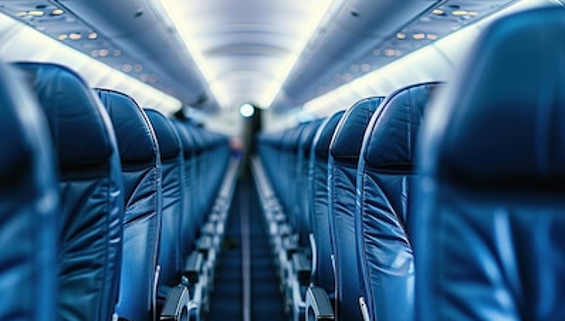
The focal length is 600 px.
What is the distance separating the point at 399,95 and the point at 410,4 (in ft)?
10.2

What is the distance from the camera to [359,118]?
9.64ft

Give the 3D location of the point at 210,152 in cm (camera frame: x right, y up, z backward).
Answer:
(-91, 10, -749)

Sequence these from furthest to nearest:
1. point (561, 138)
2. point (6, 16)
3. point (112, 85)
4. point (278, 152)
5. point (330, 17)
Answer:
point (112, 85)
point (278, 152)
point (330, 17)
point (6, 16)
point (561, 138)

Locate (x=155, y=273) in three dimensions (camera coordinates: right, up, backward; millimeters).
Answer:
(-634, -562, -2964)

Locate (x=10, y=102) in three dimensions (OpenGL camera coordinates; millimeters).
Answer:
(-511, 108, -1096)

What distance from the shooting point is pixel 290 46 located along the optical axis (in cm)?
1169

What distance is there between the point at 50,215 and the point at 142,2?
16.0ft

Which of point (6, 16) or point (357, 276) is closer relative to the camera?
point (357, 276)

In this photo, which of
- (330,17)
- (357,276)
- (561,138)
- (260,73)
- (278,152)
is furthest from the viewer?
(260,73)

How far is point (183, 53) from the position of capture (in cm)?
936

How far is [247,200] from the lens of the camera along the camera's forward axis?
51.1 ft

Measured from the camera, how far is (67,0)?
15.5ft

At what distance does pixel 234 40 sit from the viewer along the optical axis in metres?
11.4

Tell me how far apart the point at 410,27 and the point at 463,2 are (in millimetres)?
1218

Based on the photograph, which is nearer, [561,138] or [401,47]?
[561,138]

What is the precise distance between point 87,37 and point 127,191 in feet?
13.8

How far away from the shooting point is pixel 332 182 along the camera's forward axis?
9.92 ft

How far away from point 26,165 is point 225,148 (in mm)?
10562

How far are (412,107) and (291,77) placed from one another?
1178cm

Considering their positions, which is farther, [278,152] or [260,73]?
[260,73]

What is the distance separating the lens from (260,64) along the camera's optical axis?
1492cm

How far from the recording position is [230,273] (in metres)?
7.14
